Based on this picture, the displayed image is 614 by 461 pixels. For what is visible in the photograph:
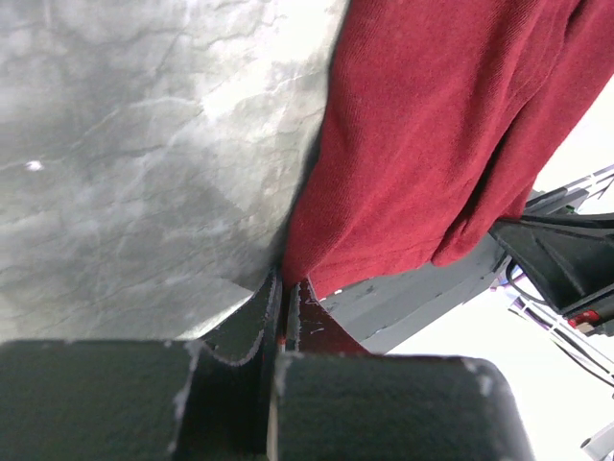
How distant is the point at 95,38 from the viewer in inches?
2.67

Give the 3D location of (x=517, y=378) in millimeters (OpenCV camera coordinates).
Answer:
(379, 260, 664)

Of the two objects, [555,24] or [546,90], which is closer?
[555,24]

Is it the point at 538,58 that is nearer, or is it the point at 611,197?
the point at 538,58

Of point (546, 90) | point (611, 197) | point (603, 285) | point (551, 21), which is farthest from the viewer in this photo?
point (611, 197)

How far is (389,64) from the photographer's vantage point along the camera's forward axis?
0.365ft

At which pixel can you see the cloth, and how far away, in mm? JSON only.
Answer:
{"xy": [432, 144], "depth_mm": 152}

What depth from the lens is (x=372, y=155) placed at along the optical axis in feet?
0.40

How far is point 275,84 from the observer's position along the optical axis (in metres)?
0.10

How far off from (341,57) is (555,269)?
0.25 meters

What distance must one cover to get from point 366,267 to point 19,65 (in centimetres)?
15.3

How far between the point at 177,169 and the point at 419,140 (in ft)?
0.30

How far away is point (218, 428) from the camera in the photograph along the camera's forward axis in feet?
0.15

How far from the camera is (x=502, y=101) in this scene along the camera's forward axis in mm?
152

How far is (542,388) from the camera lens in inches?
25.68

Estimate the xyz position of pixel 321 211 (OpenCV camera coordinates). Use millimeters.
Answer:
(6, -7, 128)

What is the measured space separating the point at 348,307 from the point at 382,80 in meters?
0.14

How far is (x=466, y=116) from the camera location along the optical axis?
15.2 cm
